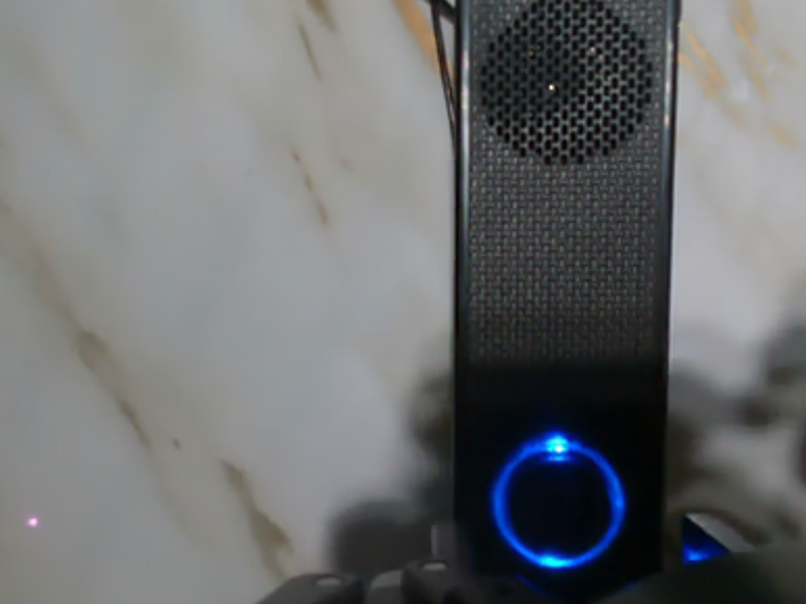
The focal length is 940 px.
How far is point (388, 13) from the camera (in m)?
0.31
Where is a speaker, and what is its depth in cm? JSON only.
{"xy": [567, 21], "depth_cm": 25.4}
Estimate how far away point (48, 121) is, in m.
0.33
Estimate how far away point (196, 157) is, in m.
0.33
